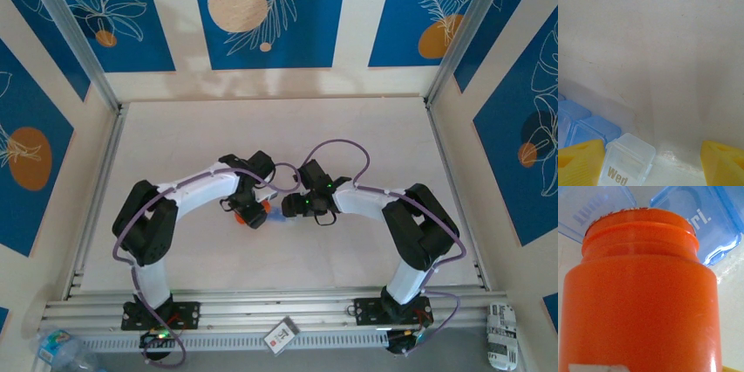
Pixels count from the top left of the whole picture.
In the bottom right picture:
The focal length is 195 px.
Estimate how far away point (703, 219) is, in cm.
8.2
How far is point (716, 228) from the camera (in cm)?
8.3
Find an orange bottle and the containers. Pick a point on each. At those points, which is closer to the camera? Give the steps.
Orange bottle: pixel (641, 328), depth ≈ 5.1 cm
Containers: pixel (710, 224), depth ≈ 8.3 cm
Compare the depths: 5.1 < 8.3
Closer: orange bottle
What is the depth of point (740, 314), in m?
0.12
